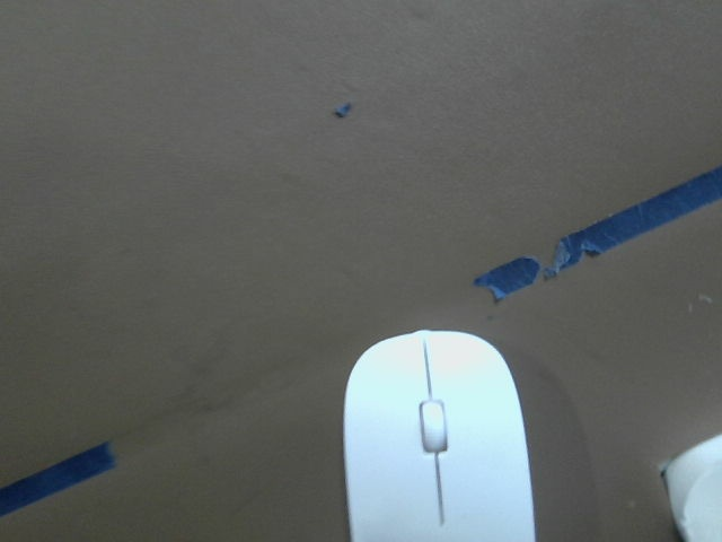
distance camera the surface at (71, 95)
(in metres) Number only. 0.177
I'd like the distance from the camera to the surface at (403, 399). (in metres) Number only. 0.162
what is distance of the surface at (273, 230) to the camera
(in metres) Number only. 0.179
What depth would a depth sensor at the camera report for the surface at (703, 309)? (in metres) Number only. 0.175
